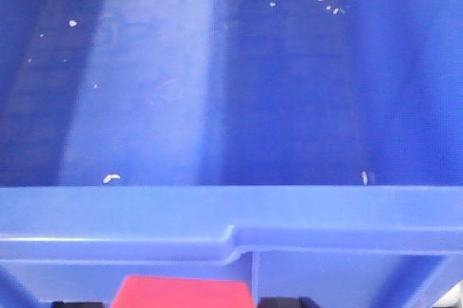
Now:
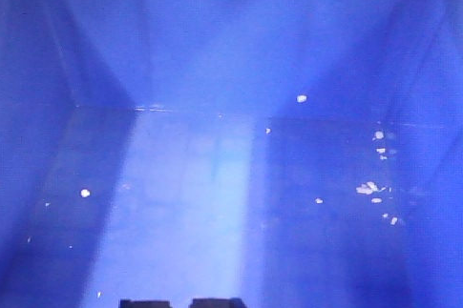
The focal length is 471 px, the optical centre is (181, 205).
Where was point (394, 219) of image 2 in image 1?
[336, 10]
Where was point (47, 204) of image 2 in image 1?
[41, 33]
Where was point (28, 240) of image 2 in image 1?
[29, 61]
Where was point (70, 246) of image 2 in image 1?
[64, 59]
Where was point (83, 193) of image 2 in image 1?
[71, 22]
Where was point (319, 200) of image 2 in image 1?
[272, 4]
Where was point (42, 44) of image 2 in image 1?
out of view
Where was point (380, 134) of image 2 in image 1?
out of view
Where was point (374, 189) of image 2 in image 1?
out of view
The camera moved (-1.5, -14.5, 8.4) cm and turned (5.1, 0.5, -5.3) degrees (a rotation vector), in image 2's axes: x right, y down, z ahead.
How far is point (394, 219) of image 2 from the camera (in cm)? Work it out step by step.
In image 1: (336, 10)
Lens distortion: small
Without the rotation = (336, 10) rotated by (-5.1, -0.5, 5.3) degrees = (342, 72)
Shift in y = 72 - 219 = -147 px
Pixels from centre = 72 - 205 = -133 px
Depth = (focal length × move down - pixels from centre × move ahead) / shift = (471 × (-14.5) - (-133) × 8.4) / (-147) = (-6829.5 - (-1117.2)) / (-147) = -5712.3 / (-147) = 38.9 cm
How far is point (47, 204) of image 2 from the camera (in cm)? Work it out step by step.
In image 1: (41, 33)
Lens distortion: small
Without the rotation = (41, 33) rotated by (-5.1, -0.5, 5.3) degrees = (55, 67)
Shift in y = 67 - 204 = -137 px
Pixels from centre = 67 - 205 = -138 px
Depth = (focal length × move down - pixels from centre × move ahead) / shift = (471 × (-14.5) - (-138) × 8.4) / (-137) = (-6829.5 - (-1159.2)) / (-137) = -5670.3 / (-137) = 41.4 cm
